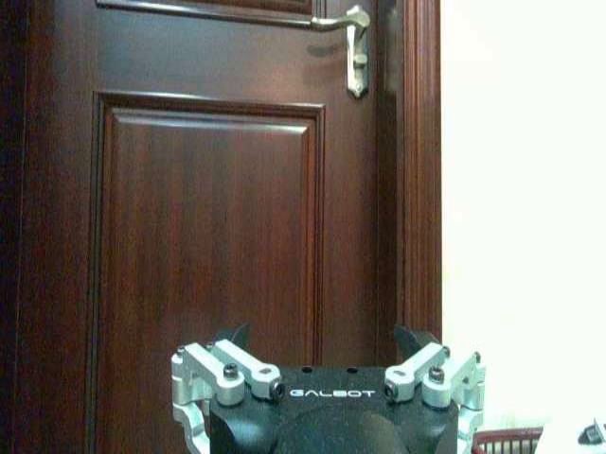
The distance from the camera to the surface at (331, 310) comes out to 633 mm.
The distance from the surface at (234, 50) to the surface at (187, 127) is 153 mm.
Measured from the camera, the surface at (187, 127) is 610 mm away.
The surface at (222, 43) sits 625 mm from the camera.
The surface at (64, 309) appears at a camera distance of 566 mm.
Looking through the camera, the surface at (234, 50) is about 628 mm away.
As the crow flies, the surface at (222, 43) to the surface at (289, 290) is 403 mm.
